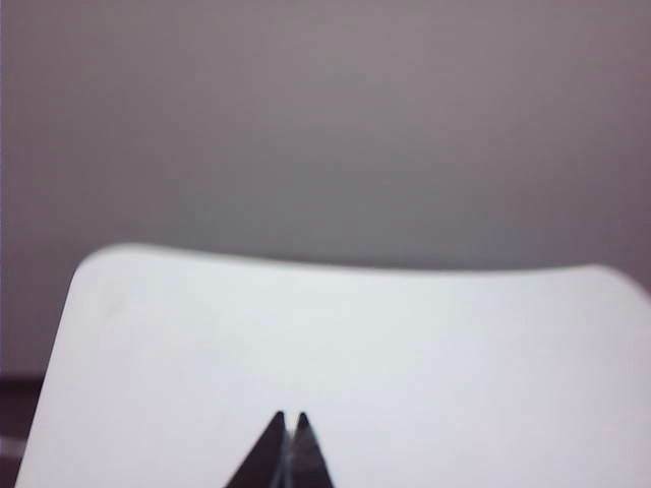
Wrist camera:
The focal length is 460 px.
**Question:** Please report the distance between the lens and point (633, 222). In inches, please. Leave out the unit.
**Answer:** 40.5

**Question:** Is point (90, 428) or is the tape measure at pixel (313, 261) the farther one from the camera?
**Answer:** Not found.

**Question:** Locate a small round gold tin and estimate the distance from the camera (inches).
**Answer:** Not visible.

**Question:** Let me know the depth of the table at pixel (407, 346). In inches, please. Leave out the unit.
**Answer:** 18.0

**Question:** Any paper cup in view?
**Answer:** No.

